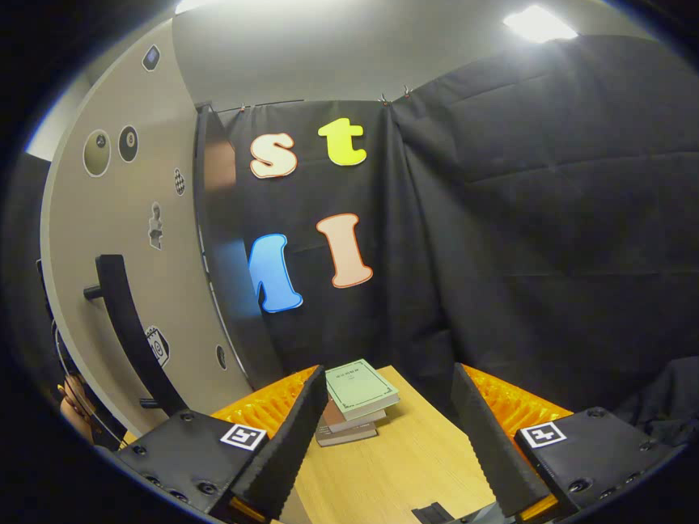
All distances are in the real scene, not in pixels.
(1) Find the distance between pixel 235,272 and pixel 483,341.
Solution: 76.4 cm.
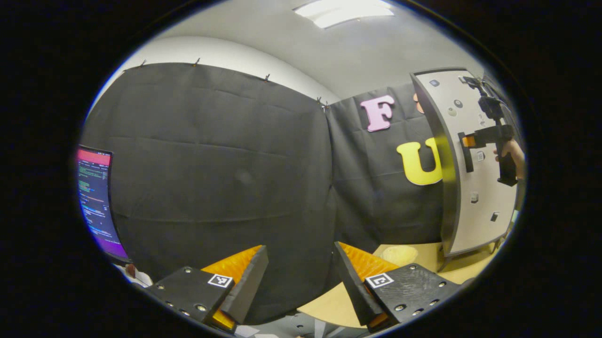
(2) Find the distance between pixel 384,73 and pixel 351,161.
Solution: 218.7 cm.
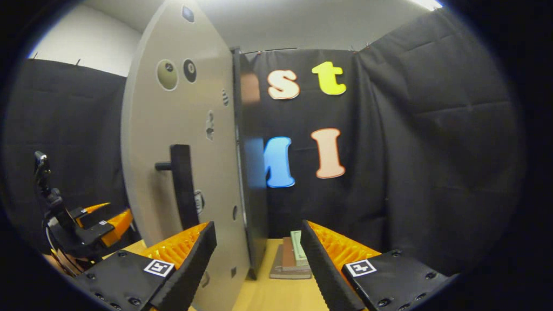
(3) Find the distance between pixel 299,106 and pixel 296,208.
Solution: 61.2 cm.
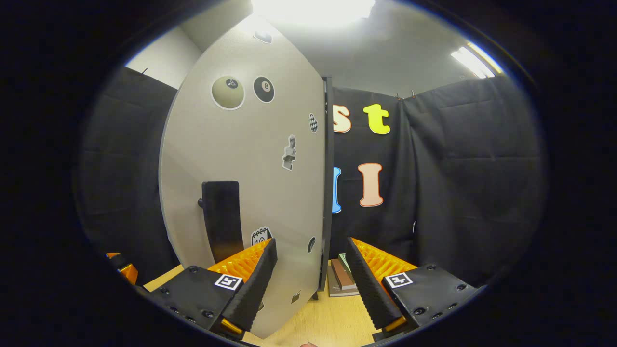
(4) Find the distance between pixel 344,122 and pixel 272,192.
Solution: 84.1 cm.
